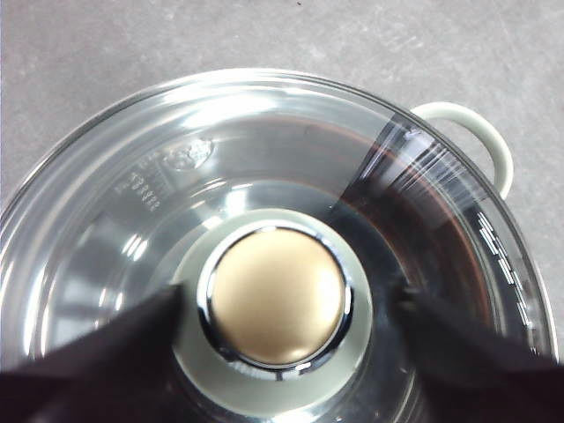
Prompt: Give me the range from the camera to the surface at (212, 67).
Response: Around 368 mm.

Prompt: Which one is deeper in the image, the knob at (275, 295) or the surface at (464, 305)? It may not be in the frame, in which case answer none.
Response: The surface at (464, 305).

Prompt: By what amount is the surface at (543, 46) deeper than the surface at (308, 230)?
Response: Around 272 mm.

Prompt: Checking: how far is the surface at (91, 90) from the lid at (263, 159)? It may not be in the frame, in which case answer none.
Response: Around 221 mm.

